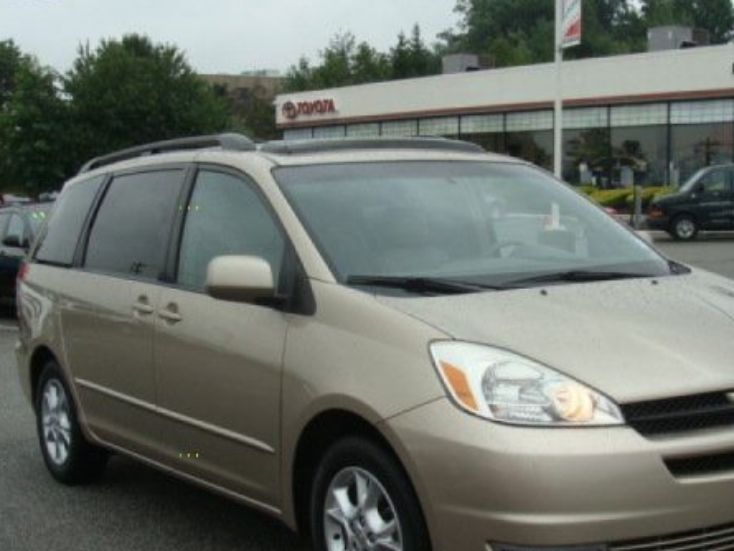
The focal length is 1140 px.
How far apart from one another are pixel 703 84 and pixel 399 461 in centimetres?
3719

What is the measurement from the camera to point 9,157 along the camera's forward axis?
49384 mm

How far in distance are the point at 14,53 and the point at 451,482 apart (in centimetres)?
8188

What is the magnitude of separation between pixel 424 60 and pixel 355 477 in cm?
5783

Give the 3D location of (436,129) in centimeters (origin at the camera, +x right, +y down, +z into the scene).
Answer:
(297, -626, 4877)

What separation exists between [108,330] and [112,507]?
0.92 metres

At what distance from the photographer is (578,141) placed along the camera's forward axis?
43.2 meters

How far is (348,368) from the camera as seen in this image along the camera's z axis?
3.95 meters

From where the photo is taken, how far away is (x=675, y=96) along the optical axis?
3938cm

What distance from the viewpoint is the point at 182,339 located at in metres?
4.92

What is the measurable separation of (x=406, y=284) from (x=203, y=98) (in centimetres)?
5039

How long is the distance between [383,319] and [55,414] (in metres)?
3.05

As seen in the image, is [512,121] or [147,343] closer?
[147,343]

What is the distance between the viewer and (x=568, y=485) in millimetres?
3416

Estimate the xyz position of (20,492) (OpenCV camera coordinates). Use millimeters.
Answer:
(-1846, 1156, 6087)

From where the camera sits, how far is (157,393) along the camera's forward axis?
5128 millimetres

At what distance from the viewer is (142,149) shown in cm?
609

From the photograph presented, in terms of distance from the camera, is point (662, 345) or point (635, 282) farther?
point (635, 282)

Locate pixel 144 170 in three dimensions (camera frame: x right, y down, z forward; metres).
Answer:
(-1.14, -0.53, 5.81)

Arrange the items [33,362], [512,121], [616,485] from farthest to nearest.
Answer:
[512,121], [33,362], [616,485]

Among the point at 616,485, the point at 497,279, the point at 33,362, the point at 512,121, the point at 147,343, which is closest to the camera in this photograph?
the point at 616,485

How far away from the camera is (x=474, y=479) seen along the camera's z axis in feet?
11.4

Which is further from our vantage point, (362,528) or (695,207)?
(695,207)
